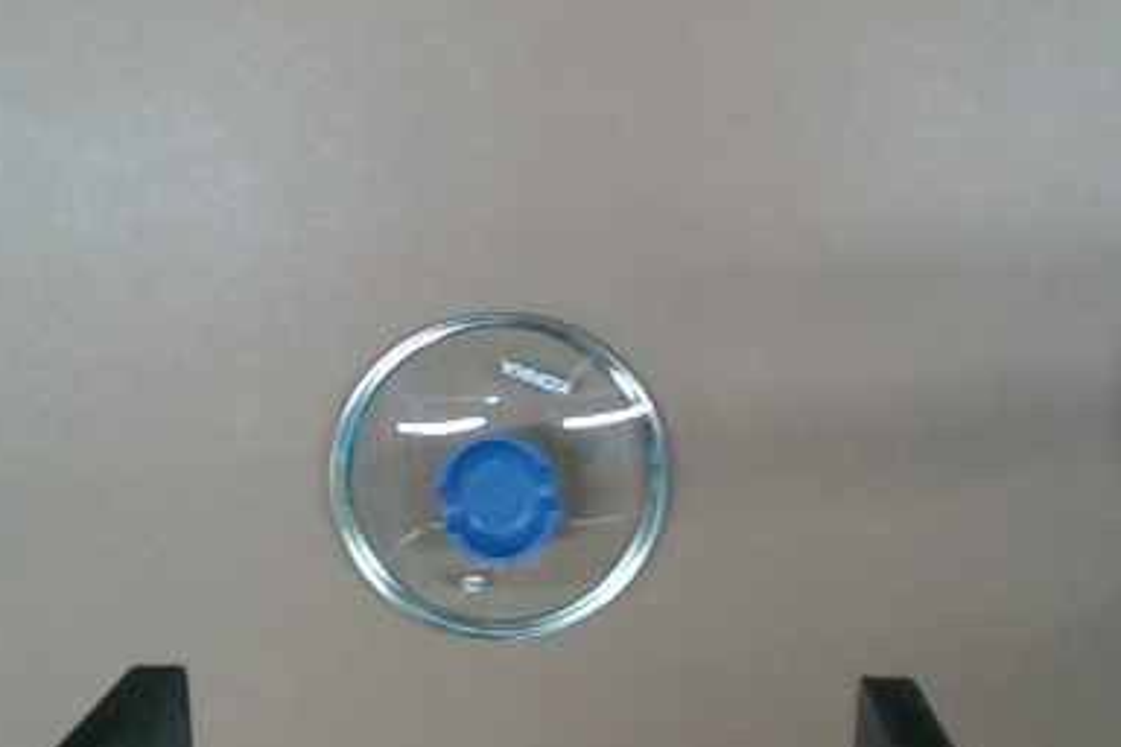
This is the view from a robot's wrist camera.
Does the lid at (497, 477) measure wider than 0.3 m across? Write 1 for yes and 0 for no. 0
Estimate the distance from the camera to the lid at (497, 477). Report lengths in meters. 0.539 m
